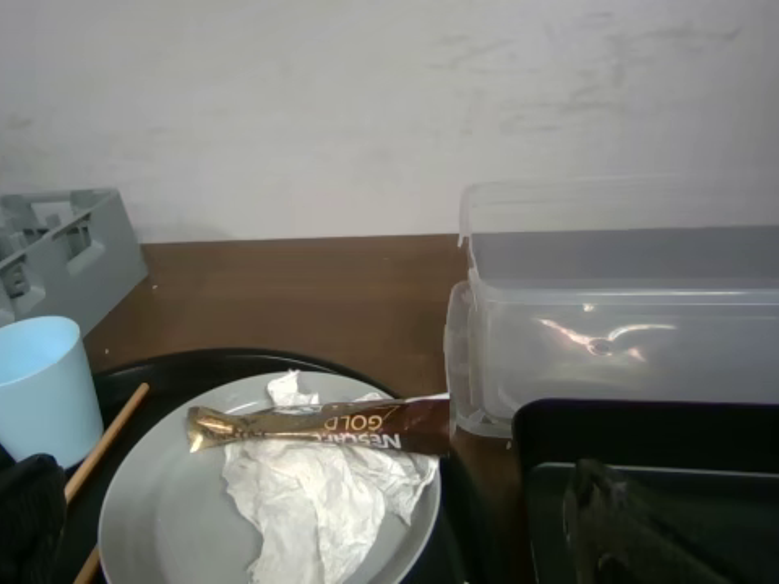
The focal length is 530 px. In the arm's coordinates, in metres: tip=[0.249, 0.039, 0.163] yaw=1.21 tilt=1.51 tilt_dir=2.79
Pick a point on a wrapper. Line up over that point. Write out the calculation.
Wrapper: pixel (317, 429)
Where the gripper would land: below the image
Gap right in the image ≈ -0.015 m
Gap up in the image ≈ 0.153 m
Image right, in the arm's axes = (cos(yaw), sin(yaw)) = (cos(1.21), sin(1.21)) = (0.353, 0.936)
Image up, in the arm's axes = (-sin(yaw), cos(yaw)) = (-0.936, 0.353)
Move = gap right · image right + gap up · image up = -0.015 · (0.353, 0.936) + 0.153 · (-0.936, 0.353) = (-0.149, 0.040) m
Target = tip + move = (0.249, 0.039) + (-0.149, 0.040) = (0.100, 0.079) m
Length of the move = √((-0.149)² + 0.040²) = 0.154 m
Lined up already (within 0.02 m)? 0.154 ≥ 0.02, so no
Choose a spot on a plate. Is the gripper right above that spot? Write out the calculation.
Plate: pixel (171, 519)
Where the gripper would land: below the image
Gap right in the image ≈ -0.105 m
Gap up in the image ≈ 0.136 m
Image right, in the arm's axes = (cos(yaw), sin(yaw)) = (cos(1.21), sin(1.21)) = (0.353, 0.936)
Image up, in the arm's axes = (-sin(yaw), cos(yaw)) = (-0.936, 0.353)
Move = gap right · image right + gap up · image up = -0.105 · (0.353, 0.936) + 0.136 · (-0.936, 0.353) = (-0.164, -0.050) m
Target = tip + move = (0.249, 0.039) + (-0.164, -0.050) = (0.085, -0.011) m
Length of the move = √((-0.164)² + (-0.050)²) = 0.171 m
Lined up (within 0.02 m)? 0.171 ≥ 0.02, so no
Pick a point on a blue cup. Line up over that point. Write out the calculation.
Blue cup: pixel (30, 386)
Where the gripper would land: below the image
Gap right in the image ≈ -0.177 m
Gap up in the image ≈ 0.172 m
Image right, in the arm's axes = (cos(yaw), sin(yaw)) = (cos(1.21), sin(1.21)) = (0.353, 0.936)
Image up, in the arm's axes = (-sin(yaw), cos(yaw)) = (-0.936, 0.353)
Move = gap right · image right + gap up · image up = -0.177 · (0.353, 0.936) + 0.172 · (-0.936, 0.353) = (-0.223, -0.105) m
Target = tip + move = (0.249, 0.039) + (-0.223, -0.105) = (0.026, -0.066) m
Length of the move = √((-0.223)² + (-0.105)²) = 0.246 m
Lined up already (within 0.02 m)? 0.246 ≥ 0.02, so no
